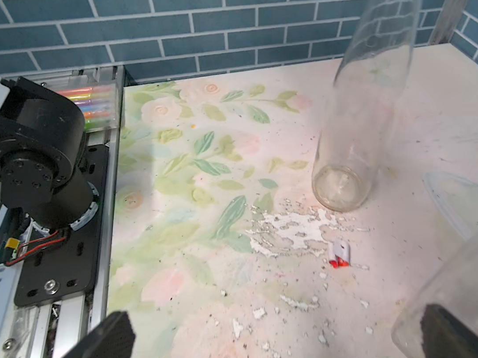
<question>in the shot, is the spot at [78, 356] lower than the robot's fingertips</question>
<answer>yes</answer>
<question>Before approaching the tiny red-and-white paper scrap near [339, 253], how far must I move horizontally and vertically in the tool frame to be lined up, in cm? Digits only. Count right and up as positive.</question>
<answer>[7.8, -15.8]</answer>
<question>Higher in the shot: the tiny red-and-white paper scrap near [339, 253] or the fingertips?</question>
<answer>the tiny red-and-white paper scrap near [339, 253]</answer>
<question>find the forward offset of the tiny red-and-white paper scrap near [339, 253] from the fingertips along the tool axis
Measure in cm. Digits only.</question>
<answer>18.9</answer>
